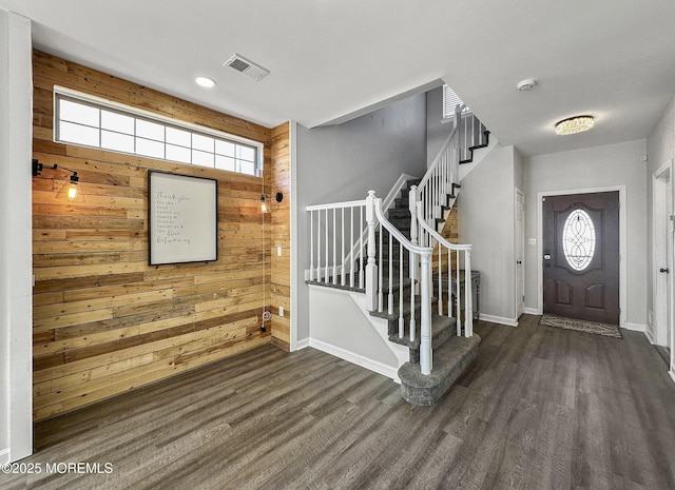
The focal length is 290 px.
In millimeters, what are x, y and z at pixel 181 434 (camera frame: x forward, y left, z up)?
(2043, 1094, -1335)

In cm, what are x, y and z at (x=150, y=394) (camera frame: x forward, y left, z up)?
(256, 165, -132)

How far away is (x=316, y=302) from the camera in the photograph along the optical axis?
359cm

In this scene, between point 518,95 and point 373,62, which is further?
point 518,95

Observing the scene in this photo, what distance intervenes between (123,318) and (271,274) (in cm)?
158

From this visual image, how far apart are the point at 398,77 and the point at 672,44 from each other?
191 centimetres

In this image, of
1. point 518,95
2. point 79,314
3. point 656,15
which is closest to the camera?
point 656,15

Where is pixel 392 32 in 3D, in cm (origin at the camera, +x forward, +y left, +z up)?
(197, -38, 144)

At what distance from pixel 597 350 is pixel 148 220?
509 centimetres

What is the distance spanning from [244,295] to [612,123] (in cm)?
490

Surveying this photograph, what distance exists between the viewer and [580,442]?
1.92 metres

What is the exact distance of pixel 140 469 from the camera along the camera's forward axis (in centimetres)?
174

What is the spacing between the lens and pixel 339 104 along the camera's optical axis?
308 cm

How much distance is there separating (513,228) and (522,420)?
9.94 feet

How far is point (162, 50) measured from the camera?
7.21 ft

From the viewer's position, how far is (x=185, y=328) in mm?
2969

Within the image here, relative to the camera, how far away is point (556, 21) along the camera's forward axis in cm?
186

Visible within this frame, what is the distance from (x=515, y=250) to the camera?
14.5 feet

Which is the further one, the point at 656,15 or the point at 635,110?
the point at 635,110

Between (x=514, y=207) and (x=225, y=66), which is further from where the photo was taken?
(x=514, y=207)

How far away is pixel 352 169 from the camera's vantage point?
4.31 meters

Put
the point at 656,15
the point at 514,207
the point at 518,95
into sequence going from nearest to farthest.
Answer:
the point at 656,15 → the point at 518,95 → the point at 514,207

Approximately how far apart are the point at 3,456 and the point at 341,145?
4.16 m
